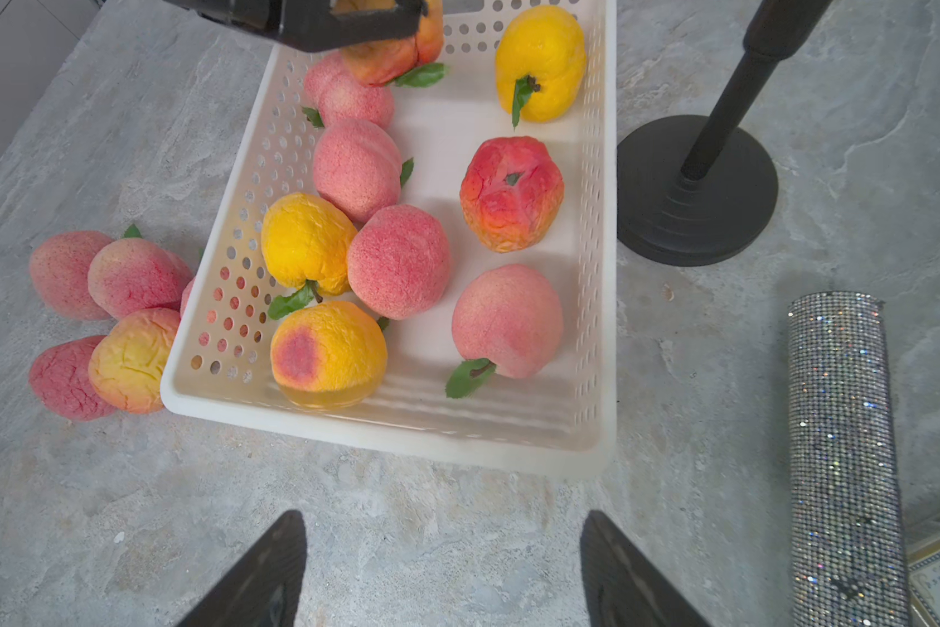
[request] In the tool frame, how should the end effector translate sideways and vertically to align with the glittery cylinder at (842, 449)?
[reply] Right by 7.9 in, then down by 2.1 in
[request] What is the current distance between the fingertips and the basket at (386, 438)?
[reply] Approximately 3.9 in
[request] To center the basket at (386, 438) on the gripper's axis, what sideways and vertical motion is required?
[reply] Left by 1.1 in, then down by 2.0 in
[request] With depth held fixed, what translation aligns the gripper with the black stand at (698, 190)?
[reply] Right by 7.0 in, then up by 1.6 in
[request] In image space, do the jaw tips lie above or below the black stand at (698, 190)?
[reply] Below
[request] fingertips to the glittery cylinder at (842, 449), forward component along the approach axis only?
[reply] Approximately 3.1 in
